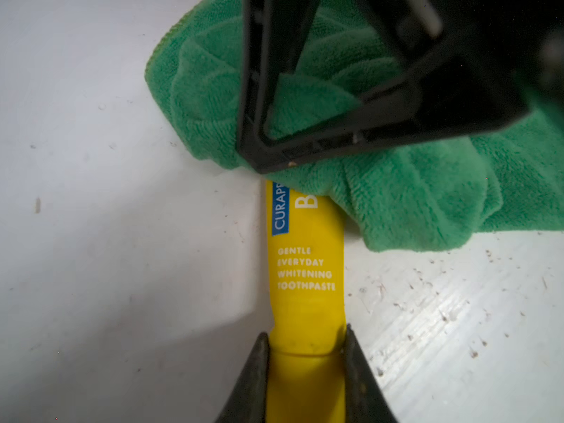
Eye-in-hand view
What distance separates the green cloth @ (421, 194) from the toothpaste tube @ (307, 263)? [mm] 46 mm
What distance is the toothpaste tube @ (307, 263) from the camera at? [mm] 92 mm
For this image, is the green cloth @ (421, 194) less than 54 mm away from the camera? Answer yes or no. No
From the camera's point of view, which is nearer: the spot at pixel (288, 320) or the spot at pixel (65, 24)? The spot at pixel (288, 320)
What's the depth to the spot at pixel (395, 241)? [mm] 82 mm
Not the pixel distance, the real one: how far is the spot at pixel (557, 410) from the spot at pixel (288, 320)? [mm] 117 mm
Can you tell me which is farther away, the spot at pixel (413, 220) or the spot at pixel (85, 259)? The spot at pixel (85, 259)
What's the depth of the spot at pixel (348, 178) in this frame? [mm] 77 mm
